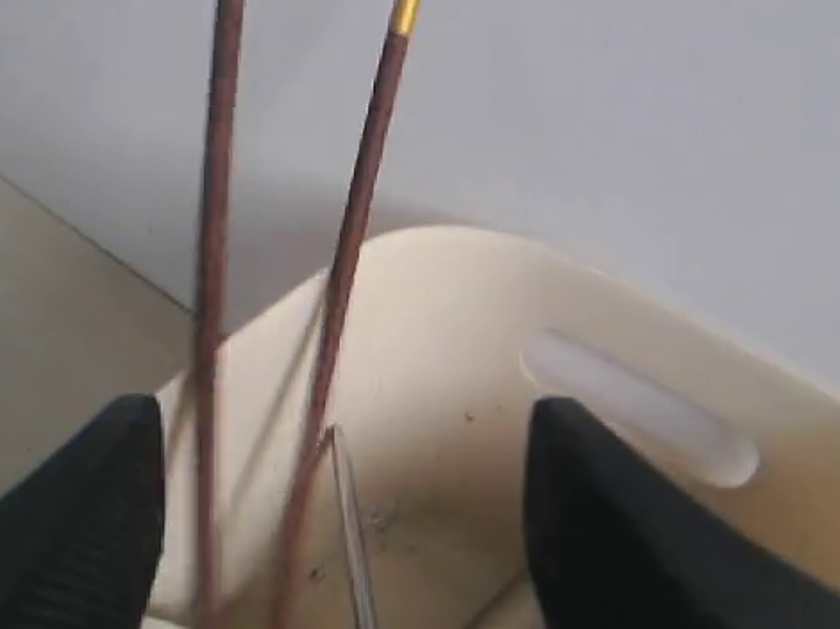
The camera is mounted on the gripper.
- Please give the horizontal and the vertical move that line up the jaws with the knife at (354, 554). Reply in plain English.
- It needs 0.2 inches to the right and 6.3 inches down.
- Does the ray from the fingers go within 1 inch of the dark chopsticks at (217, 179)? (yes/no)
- no
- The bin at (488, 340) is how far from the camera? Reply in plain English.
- 11.9 inches from the camera.
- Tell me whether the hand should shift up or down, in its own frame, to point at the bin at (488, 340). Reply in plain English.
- In the gripper's frame, pointing straight at the bin at (488, 340) requires the gripper to move down.
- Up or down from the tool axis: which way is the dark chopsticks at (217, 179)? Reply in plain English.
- To aim directly at the dark chopsticks at (217, 179), the end effector must shift, in its own frame, down.
